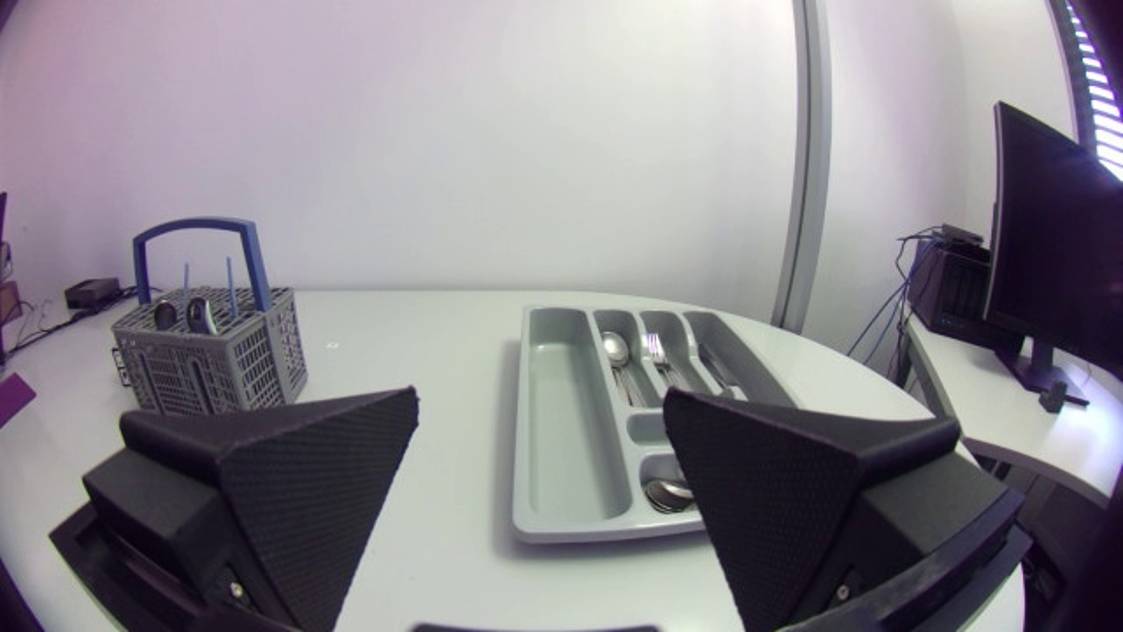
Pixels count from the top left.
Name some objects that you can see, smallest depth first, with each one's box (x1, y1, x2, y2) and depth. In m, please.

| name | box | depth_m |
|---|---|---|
| metal spoon | [644, 479, 695, 513] | 0.268 |
| gray cutlery tray | [512, 307, 795, 542] | 0.341 |
| metal spoon | [602, 332, 633, 406] | 0.515 |
| metal fork | [646, 334, 683, 388] | 0.532 |

